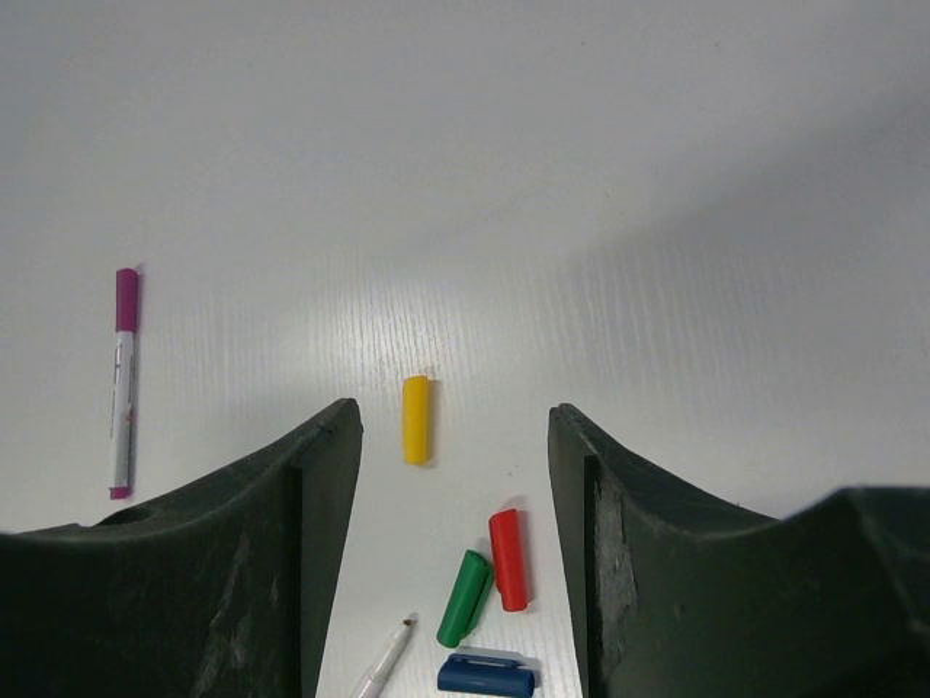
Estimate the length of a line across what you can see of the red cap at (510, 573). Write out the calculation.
Real size ≈ 4.1 cm
Edge pixels: (503, 511), (515, 611)
Apparent size = √((515 − 503)² + (611 − 511)²) = 101 px
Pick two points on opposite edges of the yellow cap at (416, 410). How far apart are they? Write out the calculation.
Real size ≈ 4.1 cm
Edge pixels: (416, 375), (416, 463)
Apparent size = 463 − 375 = 88 px
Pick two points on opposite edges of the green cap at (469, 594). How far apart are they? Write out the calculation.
Real size ≈ 4.3 cm
Edge pixels: (451, 648), (483, 554)
Apparent size = √((483 − 451)² + (648 − 554)²) = 99 px
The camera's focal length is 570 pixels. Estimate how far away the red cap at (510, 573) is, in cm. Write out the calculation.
Depth = focal length × real size ÷ apparent size = 570 × 4.1 ÷ 101 = 23.1 cm
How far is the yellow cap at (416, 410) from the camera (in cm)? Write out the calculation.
Depth = focal length × real size ÷ apparent size = 570 × 4.1 ÷ 88 = 26.6 cm
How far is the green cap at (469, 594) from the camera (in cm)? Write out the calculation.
Depth = focal length × real size ÷ apparent size = 570 × 4.3 ÷ 99 = 24.8 cm
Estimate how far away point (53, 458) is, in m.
0.381
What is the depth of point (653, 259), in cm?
24.6
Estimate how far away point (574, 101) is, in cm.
27.1
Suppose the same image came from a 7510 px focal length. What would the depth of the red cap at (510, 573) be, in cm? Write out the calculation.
Depth = focal length × real size ÷ apparent size = 7510 × 4.1 ÷ 101 = 304.9 cm
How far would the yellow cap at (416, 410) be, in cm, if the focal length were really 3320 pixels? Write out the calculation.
Depth = focal length × real size ÷ apparent size = 3320 × 4.1 ÷ 88 = 154.7 cm
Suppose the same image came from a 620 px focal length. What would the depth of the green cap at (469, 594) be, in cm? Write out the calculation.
Depth = focal length × real size ÷ apparent size = 620 × 4.3 ÷ 99 = 26.9 cm
